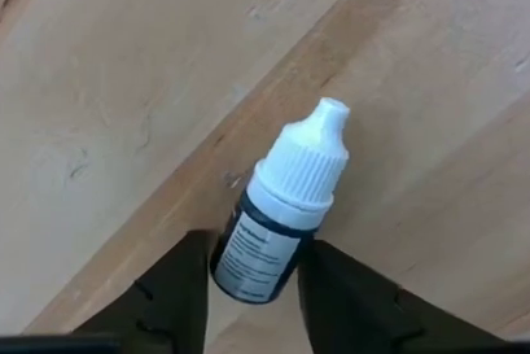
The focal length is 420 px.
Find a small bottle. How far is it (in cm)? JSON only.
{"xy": [284, 205], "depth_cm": 8.3}
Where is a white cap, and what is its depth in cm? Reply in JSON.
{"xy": [298, 170], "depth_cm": 8.0}
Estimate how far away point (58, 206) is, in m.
0.101
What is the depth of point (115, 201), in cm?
10.1
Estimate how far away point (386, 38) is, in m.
0.083
